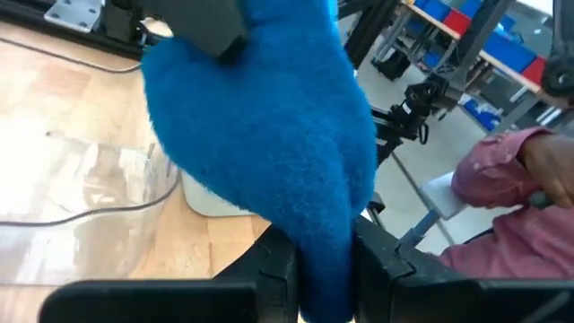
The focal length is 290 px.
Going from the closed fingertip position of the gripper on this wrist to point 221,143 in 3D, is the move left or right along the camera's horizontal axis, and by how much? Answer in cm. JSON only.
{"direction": "left", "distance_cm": 2.9}

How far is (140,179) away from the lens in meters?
0.291

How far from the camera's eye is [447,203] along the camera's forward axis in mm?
663

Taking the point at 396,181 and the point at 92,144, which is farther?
the point at 396,181

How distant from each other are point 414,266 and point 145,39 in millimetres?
500

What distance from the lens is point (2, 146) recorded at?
0.826ft

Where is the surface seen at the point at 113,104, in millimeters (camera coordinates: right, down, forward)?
(-213, -72, 349)

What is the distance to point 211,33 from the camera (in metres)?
0.076

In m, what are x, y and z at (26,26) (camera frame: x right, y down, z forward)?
(-0.339, -0.178, 0.372)

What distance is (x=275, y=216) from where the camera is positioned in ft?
0.272

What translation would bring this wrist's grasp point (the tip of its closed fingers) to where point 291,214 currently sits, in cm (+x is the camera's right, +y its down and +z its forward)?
(-1.0, -0.5, -2.9)

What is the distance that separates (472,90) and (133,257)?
466.5 cm

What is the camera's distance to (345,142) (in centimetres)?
8.0

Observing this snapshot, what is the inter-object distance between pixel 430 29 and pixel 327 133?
5.048 metres

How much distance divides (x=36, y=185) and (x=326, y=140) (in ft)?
0.911

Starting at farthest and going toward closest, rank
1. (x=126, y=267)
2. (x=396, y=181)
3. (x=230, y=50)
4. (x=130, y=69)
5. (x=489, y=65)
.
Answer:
1. (x=489, y=65)
2. (x=396, y=181)
3. (x=130, y=69)
4. (x=126, y=267)
5. (x=230, y=50)

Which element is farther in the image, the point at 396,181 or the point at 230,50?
the point at 396,181

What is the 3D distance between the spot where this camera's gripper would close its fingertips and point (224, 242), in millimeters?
197

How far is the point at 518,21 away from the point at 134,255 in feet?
16.340

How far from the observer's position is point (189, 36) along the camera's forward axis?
0.261 feet

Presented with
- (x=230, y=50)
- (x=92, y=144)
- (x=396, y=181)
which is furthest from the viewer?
(x=396, y=181)

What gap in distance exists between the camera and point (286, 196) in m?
0.080

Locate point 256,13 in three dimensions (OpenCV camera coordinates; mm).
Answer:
(-9, -40, 77)

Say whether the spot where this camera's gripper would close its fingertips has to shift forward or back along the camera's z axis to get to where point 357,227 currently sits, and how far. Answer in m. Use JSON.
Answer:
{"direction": "back", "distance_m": 0.025}

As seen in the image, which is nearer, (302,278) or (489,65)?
(302,278)

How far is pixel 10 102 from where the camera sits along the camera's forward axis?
28.7 centimetres

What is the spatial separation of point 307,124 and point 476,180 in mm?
661
